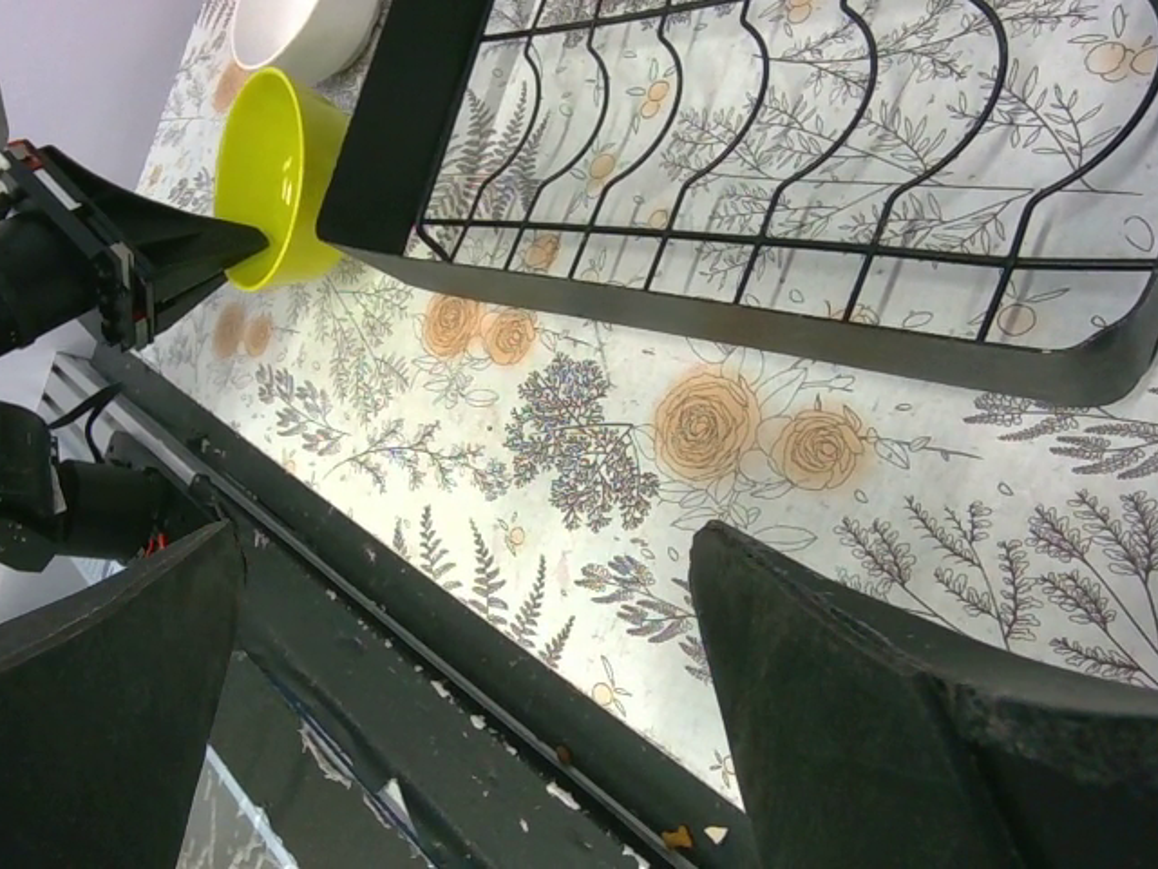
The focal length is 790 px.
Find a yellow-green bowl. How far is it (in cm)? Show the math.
Pixel: (256, 181)
Edges: (273, 285), (287, 77)
Span in the image = √((287 − 273)² + (285 − 77)²) = 208 px
Actual span ≈ 11.1 cm
Depth = focal length × actual span / span in the image = 790 × 11.1 / 208 = 42.2 cm
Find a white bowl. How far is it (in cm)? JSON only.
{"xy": [304, 37], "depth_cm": 44.0}
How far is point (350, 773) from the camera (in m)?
0.361
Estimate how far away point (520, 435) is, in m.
0.337
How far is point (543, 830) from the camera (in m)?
0.291
